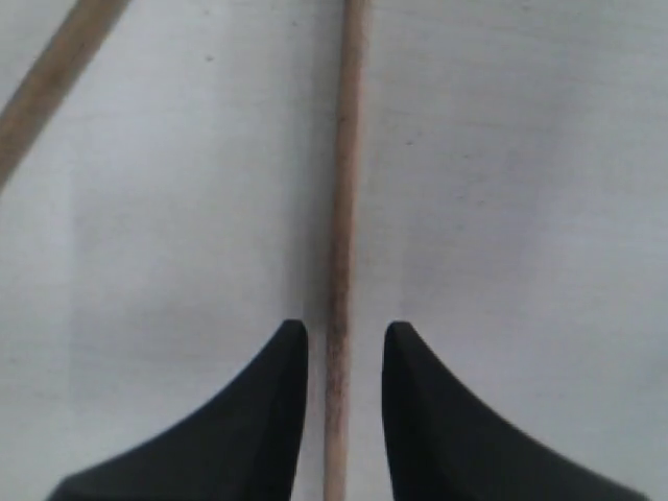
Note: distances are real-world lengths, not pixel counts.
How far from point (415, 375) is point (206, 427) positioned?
3.7 cm

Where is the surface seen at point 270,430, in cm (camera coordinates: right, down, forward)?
(-0.9, 2.8, 7.1)

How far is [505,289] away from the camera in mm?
141

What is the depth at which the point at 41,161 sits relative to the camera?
4.68 inches

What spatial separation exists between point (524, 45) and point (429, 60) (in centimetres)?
2.3

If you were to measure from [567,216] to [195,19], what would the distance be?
104mm

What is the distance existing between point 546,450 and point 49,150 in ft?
0.379

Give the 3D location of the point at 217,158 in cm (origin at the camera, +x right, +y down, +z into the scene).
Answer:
(-2.8, -1.7, 12.3)

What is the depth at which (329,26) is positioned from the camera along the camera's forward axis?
4.57 inches

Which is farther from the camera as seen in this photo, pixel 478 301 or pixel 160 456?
pixel 478 301

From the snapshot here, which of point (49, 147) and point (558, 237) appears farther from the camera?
point (558, 237)

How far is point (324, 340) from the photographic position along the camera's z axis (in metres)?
0.141

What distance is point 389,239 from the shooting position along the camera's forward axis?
0.133m

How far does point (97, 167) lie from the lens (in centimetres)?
12.1

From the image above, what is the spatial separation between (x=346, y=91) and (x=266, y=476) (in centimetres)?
8.6

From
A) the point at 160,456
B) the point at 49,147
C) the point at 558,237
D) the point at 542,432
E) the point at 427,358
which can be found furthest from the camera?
the point at 542,432

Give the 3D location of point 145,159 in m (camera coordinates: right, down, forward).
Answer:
(-0.044, -0.017, 0.121)

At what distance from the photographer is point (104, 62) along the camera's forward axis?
0.374ft

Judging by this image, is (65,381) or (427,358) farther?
(65,381)

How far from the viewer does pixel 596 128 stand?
130mm

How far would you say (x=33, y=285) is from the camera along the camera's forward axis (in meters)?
0.128

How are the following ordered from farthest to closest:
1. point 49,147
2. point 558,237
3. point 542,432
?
1. point 542,432
2. point 558,237
3. point 49,147

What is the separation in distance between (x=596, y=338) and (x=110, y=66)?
0.147m
